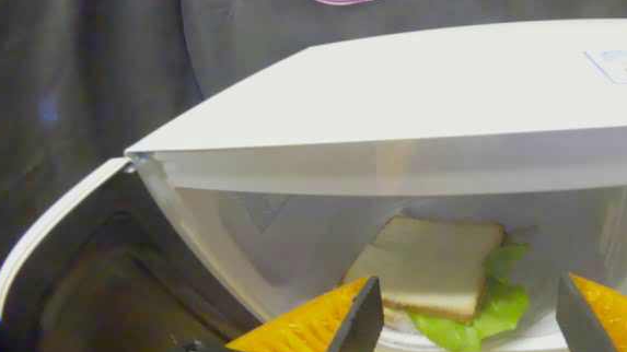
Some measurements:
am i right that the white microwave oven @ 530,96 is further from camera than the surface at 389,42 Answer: no
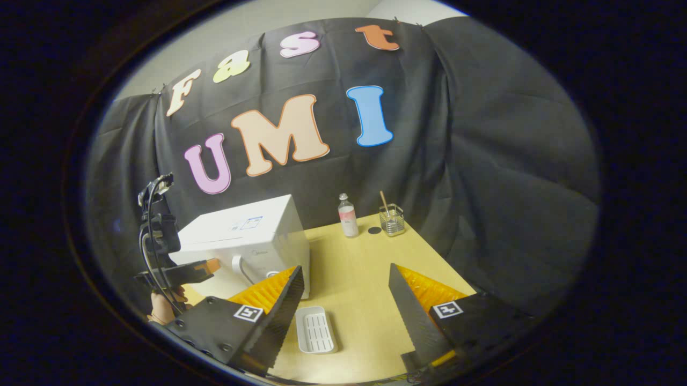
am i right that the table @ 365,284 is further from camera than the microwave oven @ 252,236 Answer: yes
